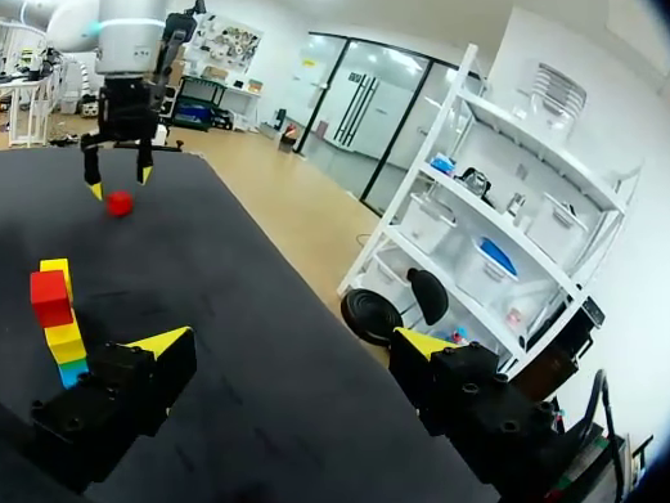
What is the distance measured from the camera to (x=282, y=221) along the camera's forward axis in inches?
89.61

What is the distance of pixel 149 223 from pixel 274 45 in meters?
4.584

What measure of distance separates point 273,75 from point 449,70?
2922mm

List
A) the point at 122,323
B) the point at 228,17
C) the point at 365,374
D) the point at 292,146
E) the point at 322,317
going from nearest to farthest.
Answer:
the point at 122,323 < the point at 365,374 < the point at 322,317 < the point at 228,17 < the point at 292,146

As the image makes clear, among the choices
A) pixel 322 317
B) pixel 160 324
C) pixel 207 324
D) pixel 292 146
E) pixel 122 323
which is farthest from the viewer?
pixel 292 146

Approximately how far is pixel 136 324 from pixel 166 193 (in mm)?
327

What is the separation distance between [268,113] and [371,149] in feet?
7.117

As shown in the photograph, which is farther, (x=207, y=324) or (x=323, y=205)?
(x=323, y=205)

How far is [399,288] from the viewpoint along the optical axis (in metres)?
1.499

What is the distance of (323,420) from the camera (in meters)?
0.272

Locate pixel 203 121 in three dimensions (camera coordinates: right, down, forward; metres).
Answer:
(-1.916, -1.941, 3.374)

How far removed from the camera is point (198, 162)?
2.133 feet

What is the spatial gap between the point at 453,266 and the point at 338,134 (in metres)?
3.103

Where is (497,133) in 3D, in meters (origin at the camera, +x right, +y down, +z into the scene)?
(1.102, -0.748, 1.445)

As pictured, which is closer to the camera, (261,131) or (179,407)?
(179,407)

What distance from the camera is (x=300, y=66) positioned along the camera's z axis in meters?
4.030

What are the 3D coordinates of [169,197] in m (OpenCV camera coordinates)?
(-0.328, -0.106, 0.461)

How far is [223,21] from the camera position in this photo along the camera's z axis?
2583 millimetres

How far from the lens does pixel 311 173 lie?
12.470 feet

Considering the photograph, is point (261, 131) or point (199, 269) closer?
point (199, 269)

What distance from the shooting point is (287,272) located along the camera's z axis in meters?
0.467

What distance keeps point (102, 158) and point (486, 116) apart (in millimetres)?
1776

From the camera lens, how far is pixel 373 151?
11.734ft
